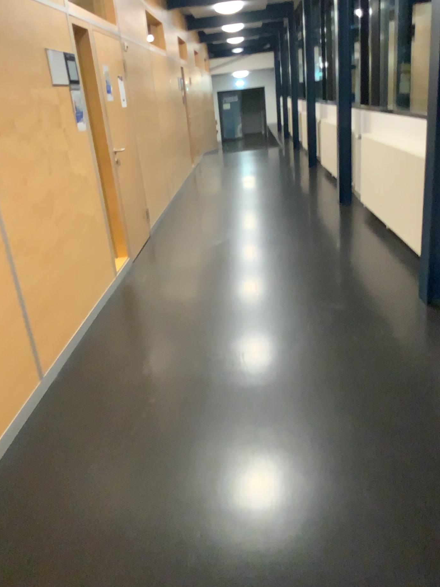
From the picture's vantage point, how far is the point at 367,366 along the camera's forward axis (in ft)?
8.75

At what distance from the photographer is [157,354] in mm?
3030

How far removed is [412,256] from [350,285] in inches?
29.4

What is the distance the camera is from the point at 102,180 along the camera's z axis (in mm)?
4066

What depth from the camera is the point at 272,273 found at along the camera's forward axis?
414cm

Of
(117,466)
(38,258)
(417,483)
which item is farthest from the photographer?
(38,258)

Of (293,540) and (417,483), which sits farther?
(417,483)

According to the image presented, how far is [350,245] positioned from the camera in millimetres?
4635

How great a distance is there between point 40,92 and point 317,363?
7.33ft

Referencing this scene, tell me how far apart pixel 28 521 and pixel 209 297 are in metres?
2.16

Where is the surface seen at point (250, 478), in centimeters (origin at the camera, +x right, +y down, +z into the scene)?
(12, 72, 199)

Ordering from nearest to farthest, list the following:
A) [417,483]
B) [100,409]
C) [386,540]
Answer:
[386,540] → [417,483] → [100,409]

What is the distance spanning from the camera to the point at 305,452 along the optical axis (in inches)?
82.8

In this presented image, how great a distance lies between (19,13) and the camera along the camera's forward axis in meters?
2.77

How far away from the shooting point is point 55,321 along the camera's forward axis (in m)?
2.98

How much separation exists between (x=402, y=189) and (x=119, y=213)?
2.42 meters

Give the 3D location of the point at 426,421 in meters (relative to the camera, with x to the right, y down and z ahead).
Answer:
(0.90, 0.56, 2.21)

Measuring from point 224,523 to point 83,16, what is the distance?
3.70m

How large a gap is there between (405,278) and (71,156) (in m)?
2.54

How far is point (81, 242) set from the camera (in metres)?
3.49

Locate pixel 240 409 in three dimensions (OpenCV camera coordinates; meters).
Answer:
(0.10, 0.56, 2.43)

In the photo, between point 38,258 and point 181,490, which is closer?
point 181,490

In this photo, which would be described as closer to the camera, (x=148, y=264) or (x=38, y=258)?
(x=38, y=258)
